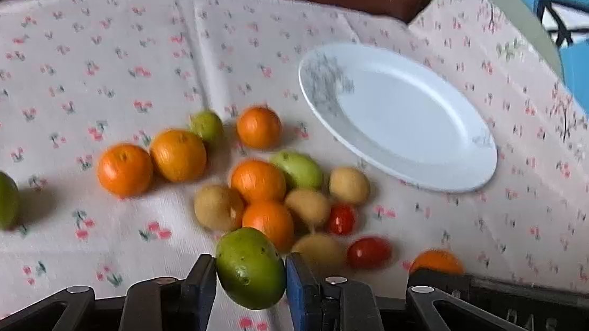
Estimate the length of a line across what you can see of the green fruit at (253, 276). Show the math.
Real size ~ 3.1 cm
Edges: (236, 230), (265, 308)
Apparent size = sqrt((265 - 236)**2 + (308 - 230)**2) = 83 px
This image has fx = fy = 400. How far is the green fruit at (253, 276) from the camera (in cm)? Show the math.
Distance = focal length * real size / apparent size = 400 * 3.1 / 83 = 14.9 cm
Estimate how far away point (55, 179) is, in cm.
22.6
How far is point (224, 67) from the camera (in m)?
0.34
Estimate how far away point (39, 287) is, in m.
0.18
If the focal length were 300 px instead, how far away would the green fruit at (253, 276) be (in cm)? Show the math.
Distance = focal length * real size / apparent size = 300 * 3.1 / 83 = 11.2 cm
